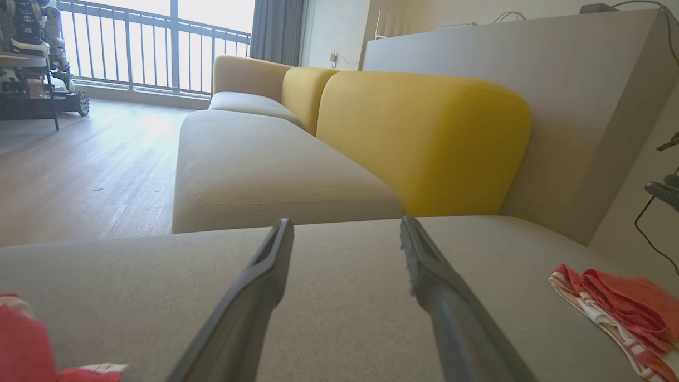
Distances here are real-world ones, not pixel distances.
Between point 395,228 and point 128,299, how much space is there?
36.6 cm

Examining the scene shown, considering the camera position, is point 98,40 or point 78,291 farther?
point 98,40

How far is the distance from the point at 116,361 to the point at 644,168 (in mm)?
1075

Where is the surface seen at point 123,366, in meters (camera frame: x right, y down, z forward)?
(-0.152, 0.123, 0.189)

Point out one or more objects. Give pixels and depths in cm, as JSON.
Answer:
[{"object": "grey partition", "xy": [572, 112], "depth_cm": 67.0}, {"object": "yellow cushion", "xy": [428, 141], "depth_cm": 74.5}, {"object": "seat", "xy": [346, 225], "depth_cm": 45.4}]

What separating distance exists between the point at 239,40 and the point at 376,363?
364.8 centimetres

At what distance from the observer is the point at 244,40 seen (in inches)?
123.11

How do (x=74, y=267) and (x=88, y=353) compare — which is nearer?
(x=88, y=353)

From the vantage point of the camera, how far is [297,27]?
3100 millimetres

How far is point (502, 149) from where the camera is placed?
729 mm

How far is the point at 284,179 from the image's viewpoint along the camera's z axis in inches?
26.40

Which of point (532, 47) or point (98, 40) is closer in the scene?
point (532, 47)

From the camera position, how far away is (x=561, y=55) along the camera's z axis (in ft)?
2.271

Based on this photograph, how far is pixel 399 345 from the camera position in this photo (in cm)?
25.1

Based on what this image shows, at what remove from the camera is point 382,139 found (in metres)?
0.944

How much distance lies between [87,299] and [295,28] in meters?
3.481

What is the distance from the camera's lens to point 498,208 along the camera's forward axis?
0.820 m

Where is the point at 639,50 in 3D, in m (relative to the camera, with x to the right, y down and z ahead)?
(0.665, -0.312, 0.547)
